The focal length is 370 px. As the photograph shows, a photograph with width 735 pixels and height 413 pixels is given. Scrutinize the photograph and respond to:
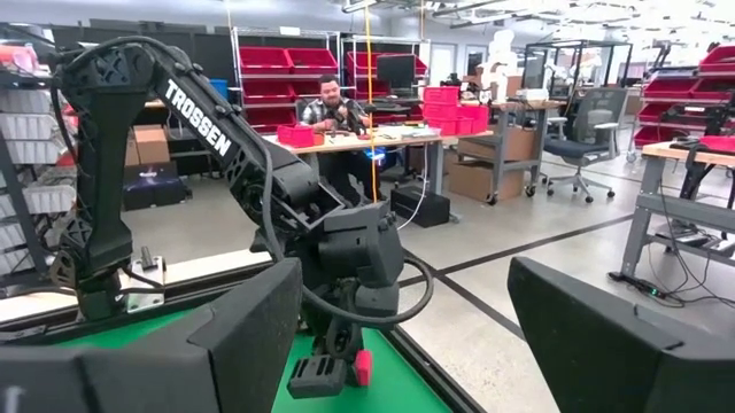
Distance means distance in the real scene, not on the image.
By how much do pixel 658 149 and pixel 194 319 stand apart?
2.58 metres

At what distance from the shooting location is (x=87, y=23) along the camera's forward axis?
12.959 feet

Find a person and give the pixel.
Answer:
(331, 98)

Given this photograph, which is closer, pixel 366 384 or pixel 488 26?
pixel 366 384

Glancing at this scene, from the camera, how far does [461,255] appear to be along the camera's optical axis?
8.653 feet

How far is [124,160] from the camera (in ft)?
1.56

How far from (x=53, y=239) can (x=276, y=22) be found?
139.64 inches

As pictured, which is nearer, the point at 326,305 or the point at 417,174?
the point at 326,305

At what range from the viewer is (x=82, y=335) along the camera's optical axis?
529 millimetres

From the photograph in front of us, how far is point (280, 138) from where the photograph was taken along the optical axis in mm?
2604

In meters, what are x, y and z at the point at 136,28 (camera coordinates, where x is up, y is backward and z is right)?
(1.939, -3.950, -2.514)

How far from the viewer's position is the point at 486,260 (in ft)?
8.34

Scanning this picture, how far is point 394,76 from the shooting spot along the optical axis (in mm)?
3985

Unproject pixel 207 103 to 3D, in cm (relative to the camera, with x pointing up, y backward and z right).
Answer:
(10.4, -36.9, -16.2)

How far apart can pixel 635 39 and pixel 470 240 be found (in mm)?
4313

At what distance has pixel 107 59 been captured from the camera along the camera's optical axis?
37.7 cm

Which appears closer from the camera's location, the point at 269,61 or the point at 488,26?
the point at 269,61

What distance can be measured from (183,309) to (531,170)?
12.477ft
